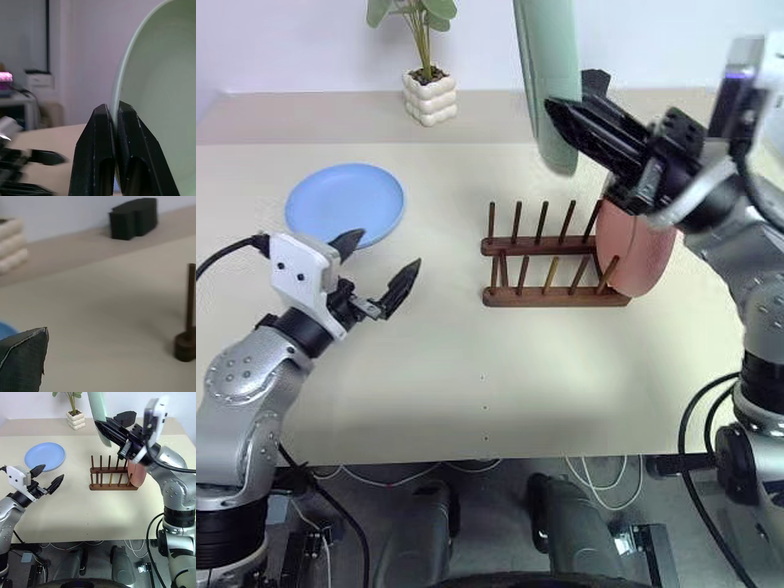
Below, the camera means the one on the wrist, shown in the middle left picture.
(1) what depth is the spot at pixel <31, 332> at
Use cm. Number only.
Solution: 9.4
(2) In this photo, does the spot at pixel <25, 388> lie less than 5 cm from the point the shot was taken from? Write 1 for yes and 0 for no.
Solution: 0
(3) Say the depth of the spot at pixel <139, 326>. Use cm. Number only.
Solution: 33.4
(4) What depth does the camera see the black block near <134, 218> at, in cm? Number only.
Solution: 61.9
